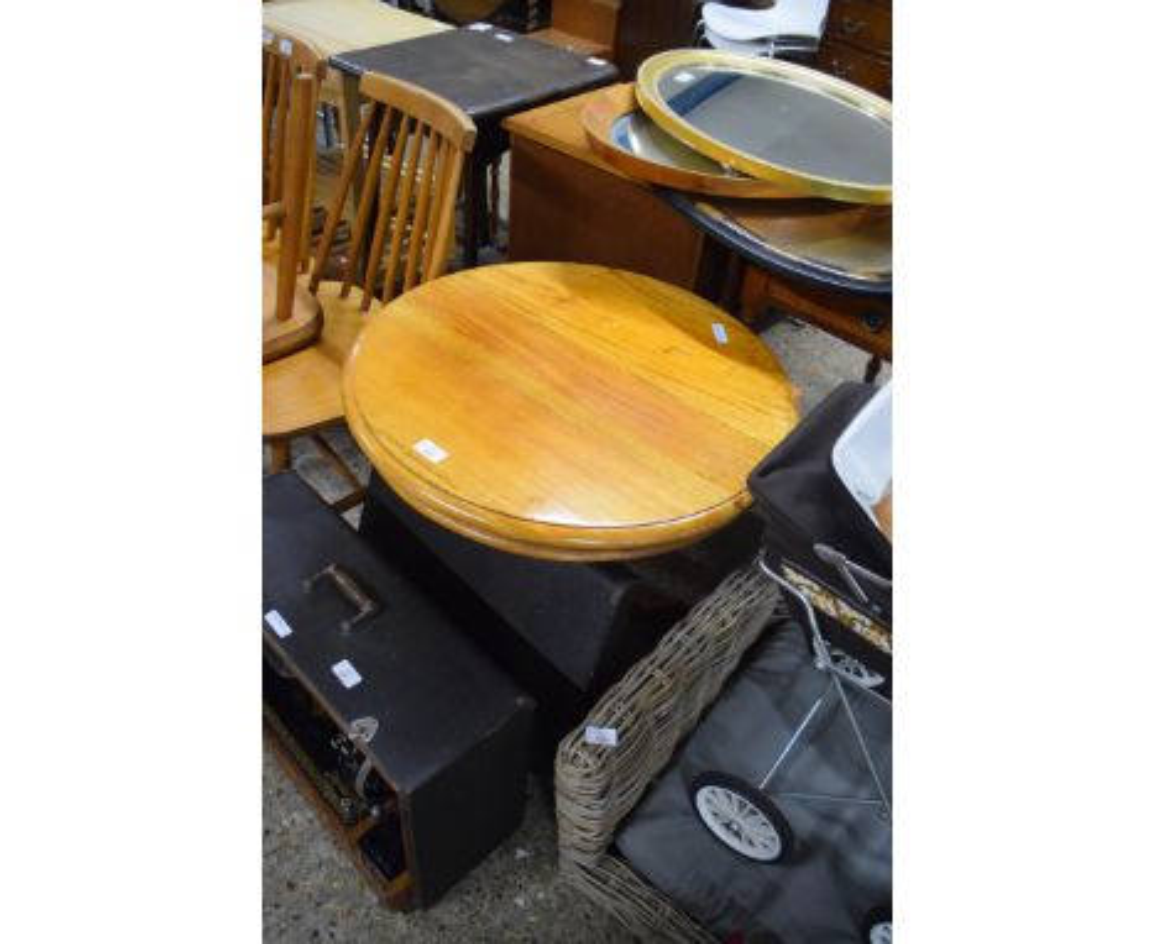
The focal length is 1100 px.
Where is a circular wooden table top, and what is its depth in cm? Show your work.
Pixel: (567, 411)
Edge pixels: (344, 386), (784, 431)
Span in the image = √((784 - 344)² + (431 - 386)²) = 442 px
Real span ≈ 50.9 cm
Distance from the camera = focal length · real span / span in the image = 1100 · 50.9 / 442 = 126.7 cm
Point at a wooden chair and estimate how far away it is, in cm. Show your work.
Pixel: (372, 250)
Edge pixels: (283, 468), (431, 97)
Span in the image = √((431 - 283)² + (468 - 97)²) = 399 px
Real span ≈ 61.7 cm
Distance from the camera = focal length · real span / span in the image = 1100 · 61.7 / 399 = 170.1 cm
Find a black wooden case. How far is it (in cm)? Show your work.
Pixel: (381, 705)
Edge pixels: (268, 478), (466, 868)
Span in the image = √((466 - 268)² + (868 - 478)²) = 437 px
Real span ≈ 53.5 cm
Distance from the camera = focal length · real span / span in the image = 1100 · 53.5 / 437 = 134.7 cm
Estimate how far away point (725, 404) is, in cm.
130.1
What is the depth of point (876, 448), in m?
0.93
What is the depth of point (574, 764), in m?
1.27
